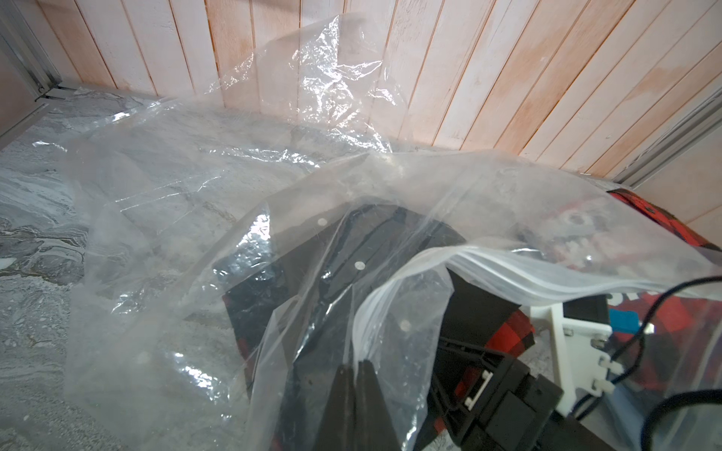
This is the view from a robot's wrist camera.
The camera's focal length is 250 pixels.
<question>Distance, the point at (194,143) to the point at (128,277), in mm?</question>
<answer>217</answer>
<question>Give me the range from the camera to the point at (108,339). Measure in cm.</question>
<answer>23.0</answer>
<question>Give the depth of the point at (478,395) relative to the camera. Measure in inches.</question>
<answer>6.4</answer>
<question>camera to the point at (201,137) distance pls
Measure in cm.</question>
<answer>40.5</answer>
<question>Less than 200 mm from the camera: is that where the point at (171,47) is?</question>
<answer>no</answer>
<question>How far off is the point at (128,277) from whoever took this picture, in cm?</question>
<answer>26.4</answer>
